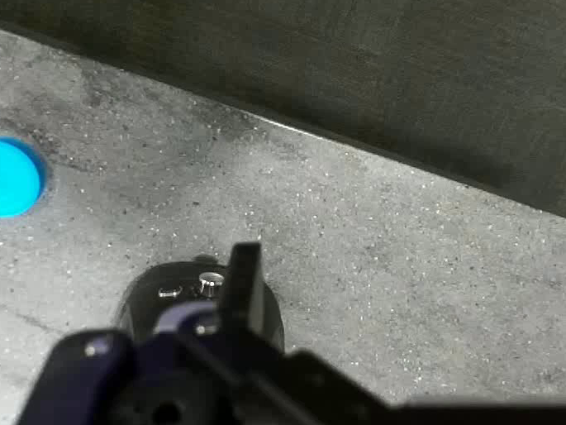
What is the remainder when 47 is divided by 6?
The remainder when 47 is divided by 6 is 5.
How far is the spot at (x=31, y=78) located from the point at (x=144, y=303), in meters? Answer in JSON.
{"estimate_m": 0.219}
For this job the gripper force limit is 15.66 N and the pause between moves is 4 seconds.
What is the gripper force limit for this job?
15.66 N
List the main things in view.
Blue round object, glossy black object, gripper, speckled grey surface, dark panel
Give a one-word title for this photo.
Countertop
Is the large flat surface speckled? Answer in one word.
Yes
